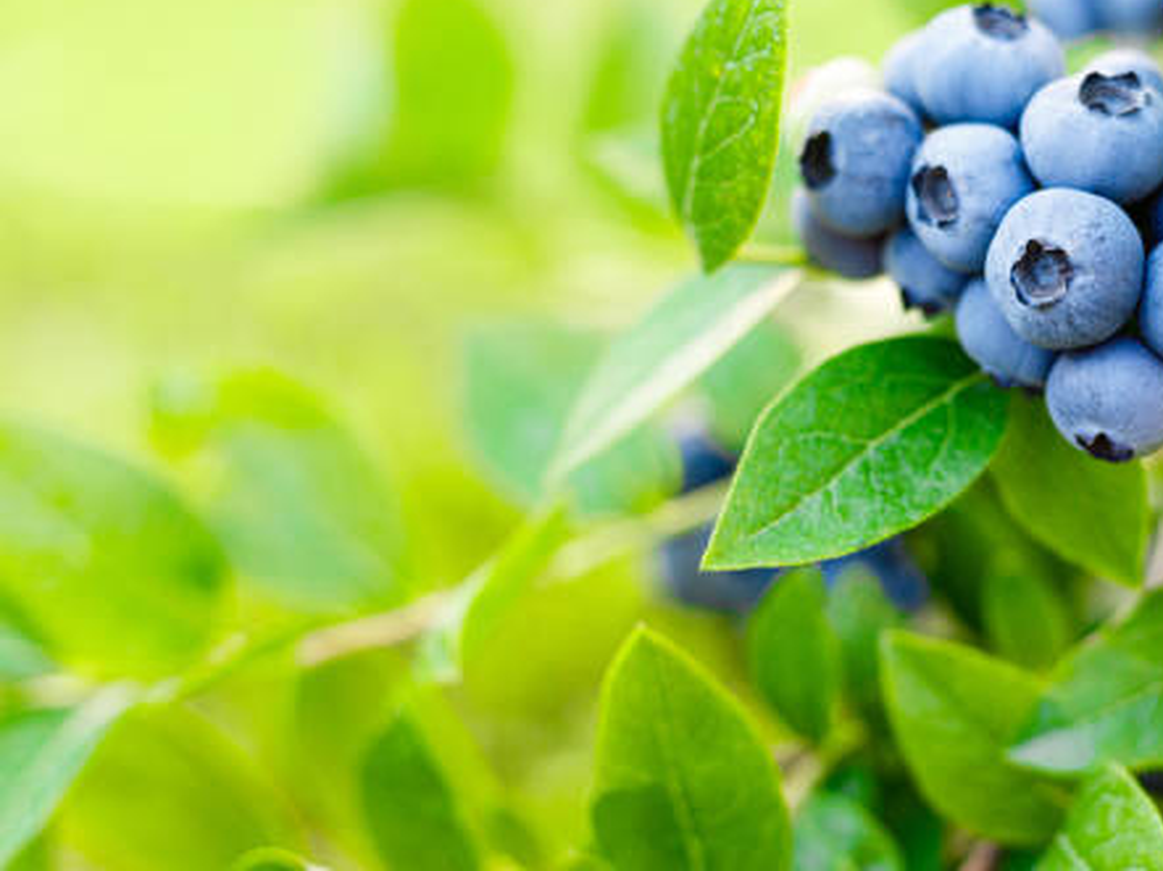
Prompt: Measure the straight-line distance from the blueberry cluster @ (1048, 219) to the blueberry @ (1064, 269). [m]
Response: about 0.005 meters

Prompt: Estimate the camera's range to the blueberry cluster @ (1048, 219). [m]
Response: about 0.209 meters

Prompt: Along the viewing direction, how far away is the blueberry @ (1064, 269) in m?
Response: about 0.208 meters

Prompt: Measure the straight-line distance from the spot at pixel (1090, 246) to the spot at pixel (1051, 277). [m]
Response: about 0.005 meters

Prompt: What's the distance from my viewpoint to the spot at pixel (906, 498) in m?
Response: about 0.224 meters

Prompt: How far is the spot at pixel (1051, 277) from me, looking through this camera in m?
Response: about 0.209 meters

Prompt: I'm checking: the spot at pixel (1090, 246) further than 0.35 meters from the camera? Yes or no?
Response: no

